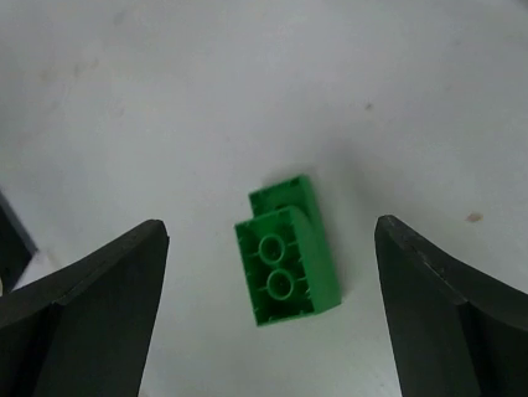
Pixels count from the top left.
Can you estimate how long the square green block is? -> 2.5 in.
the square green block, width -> 1.6 in.
